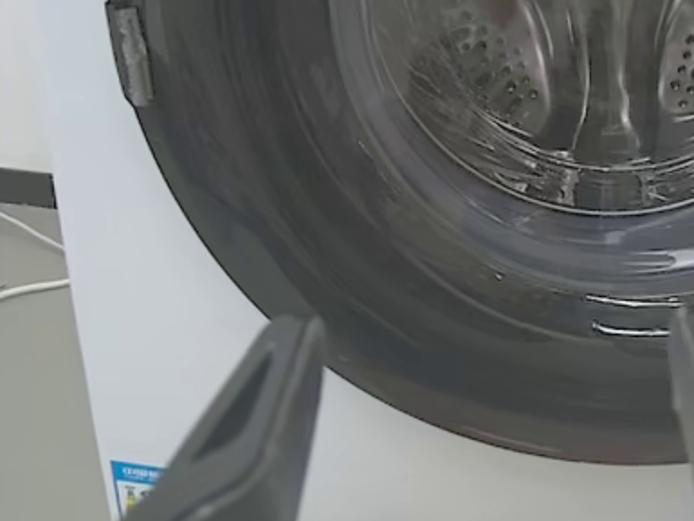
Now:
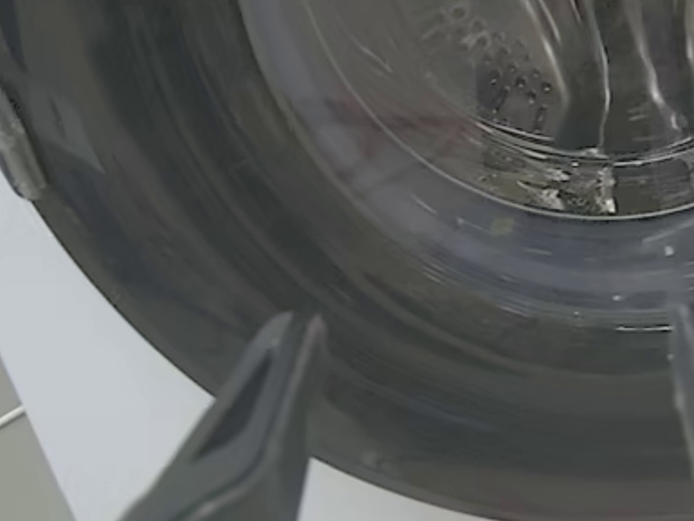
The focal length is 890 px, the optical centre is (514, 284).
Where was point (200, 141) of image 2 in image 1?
[275, 87]
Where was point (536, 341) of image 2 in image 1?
[500, 291]
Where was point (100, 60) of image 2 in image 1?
[214, 11]
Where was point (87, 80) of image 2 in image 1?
[202, 24]
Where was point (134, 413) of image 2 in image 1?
[161, 295]
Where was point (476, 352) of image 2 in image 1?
[453, 291]
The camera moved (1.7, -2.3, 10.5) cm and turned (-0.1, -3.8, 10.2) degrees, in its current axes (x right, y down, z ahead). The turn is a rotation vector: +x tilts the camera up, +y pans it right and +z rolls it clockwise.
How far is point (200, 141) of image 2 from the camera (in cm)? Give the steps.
Match in image 1: (275, 87)
Lens distortion: small
With the camera's turn undone = (275, 87) rotated by (0.1, 3.8, -10.2) degrees = (306, 128)
Disparity in x = 306 - 200 = 106 px
Pixels from centre = 306 - 514 = -208 px
Depth = (focal length * move right - pixels from centre * move ahead) / disparity = (890 * 1.7 - (-208) * 10.5) / 106 = (1513 - (-2184)) / 106 = 3697 / 106 = 34.9 cm
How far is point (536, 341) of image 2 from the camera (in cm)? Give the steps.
Match in image 1: (500, 291)
Lens distortion: small
With the camera's turn undone = (500, 291) rotated by (0.1, 3.8, -10.2) degrees = (560, 287)
Disparity in y = 287 - 341 = -54 px
Pixels from centre = 287 - 284 = 3 px
Depth = (focal length * move down - pixels from centre * move ahead) / disparity = (890 * (-2.3) - 3 * 10.5) / (-54) = (-2047 - 31.5) / (-54) = -2078.5 / (-54) = 38.5 cm
